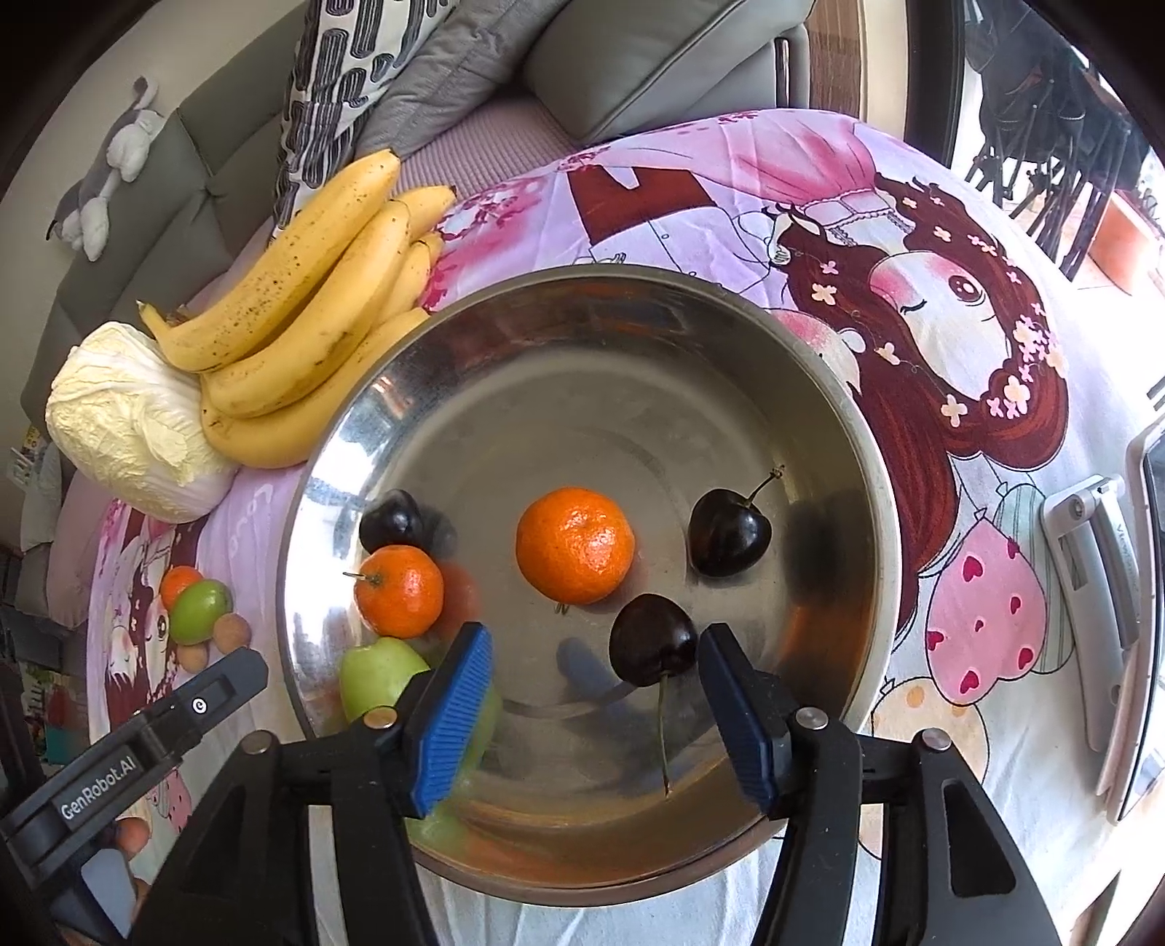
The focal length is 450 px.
1. Is the dark cherry under 6cm wide?
A: No B: Yes
B
2. left or right: which way does the dark cherry go to reach the green fruit near x=379, y=677?
A: right B: left
B
